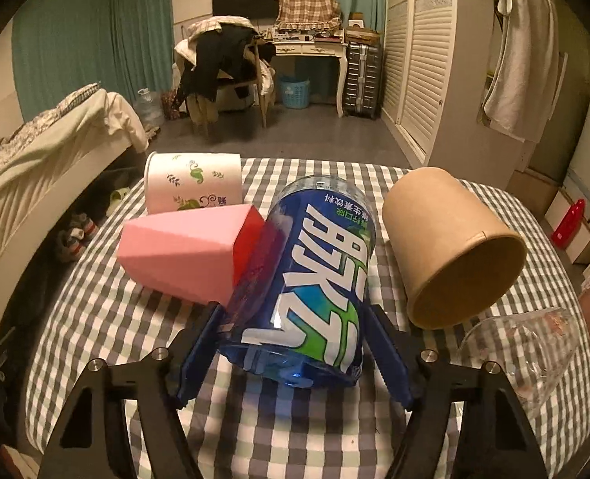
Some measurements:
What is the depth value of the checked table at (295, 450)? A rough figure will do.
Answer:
It's roughly 0.09 m from the lens.
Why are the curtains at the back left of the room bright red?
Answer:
They aren't red; they're green.
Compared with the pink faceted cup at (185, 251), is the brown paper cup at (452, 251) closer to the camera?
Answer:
yep
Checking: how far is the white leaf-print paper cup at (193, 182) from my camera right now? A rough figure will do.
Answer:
The depth is 0.18 m.
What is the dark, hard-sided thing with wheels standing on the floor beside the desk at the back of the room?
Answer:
A suitcase
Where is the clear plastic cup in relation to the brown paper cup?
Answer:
The clear cup is lying next to the brown cup, on the same checked cloth.
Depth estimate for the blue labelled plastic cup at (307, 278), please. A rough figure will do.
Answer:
I'd estimate 0.09 m.
